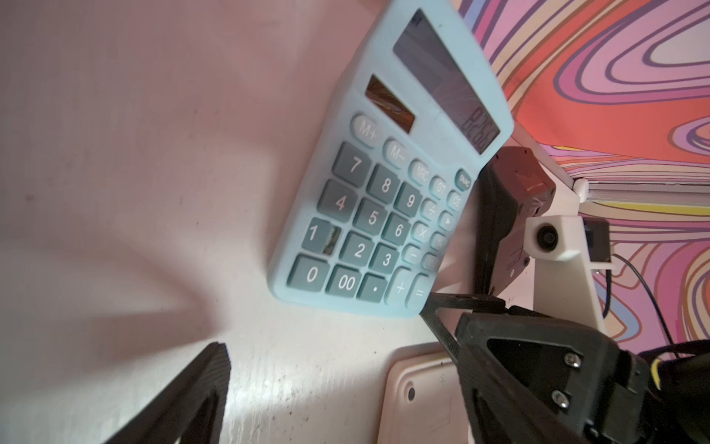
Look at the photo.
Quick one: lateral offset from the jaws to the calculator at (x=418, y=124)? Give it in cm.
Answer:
3.3 centimetres right
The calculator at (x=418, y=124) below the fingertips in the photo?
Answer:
No
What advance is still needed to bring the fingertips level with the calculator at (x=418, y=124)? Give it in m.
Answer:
About 0.077 metres
